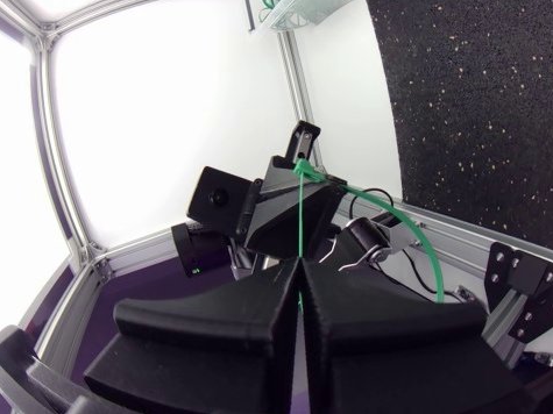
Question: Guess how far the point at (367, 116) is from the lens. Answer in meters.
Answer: The depth is 0.525 meters.

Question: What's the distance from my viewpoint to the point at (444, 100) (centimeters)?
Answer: Estimated at 31.7 centimeters.

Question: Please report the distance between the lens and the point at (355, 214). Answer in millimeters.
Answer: Around 648 millimeters.

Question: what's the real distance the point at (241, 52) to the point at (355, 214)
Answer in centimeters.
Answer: Roughly 56.1 centimeters.

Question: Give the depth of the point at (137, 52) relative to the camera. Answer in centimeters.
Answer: Somewhere near 57.7 centimeters.

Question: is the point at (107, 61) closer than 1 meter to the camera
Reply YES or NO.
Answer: YES.

